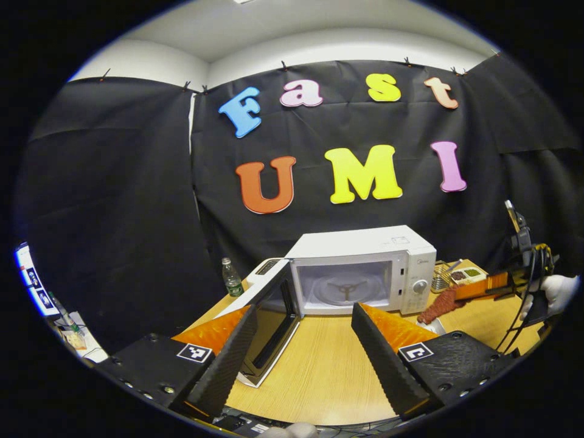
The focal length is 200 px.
> Estimate how far the point at (x=415, y=176) lies from the point at (x=193, y=254) in the physical scene. No need to be exact. Say it as you would aloud.
one thousand one hundred sixty millimetres
> Looking at this photo, would you say the point at (x=193, y=254) is nearer to the camera than the point at (x=415, y=176)? Answer yes or no.
no
> please estimate depth for the point at (x=359, y=295)
No need to be exact. Say it as you would aloud.
five hundred eleven millimetres
> So is the point at (x=210, y=219) further from the camera than 1800 millimetres, would you say? Answer yes or no.
no
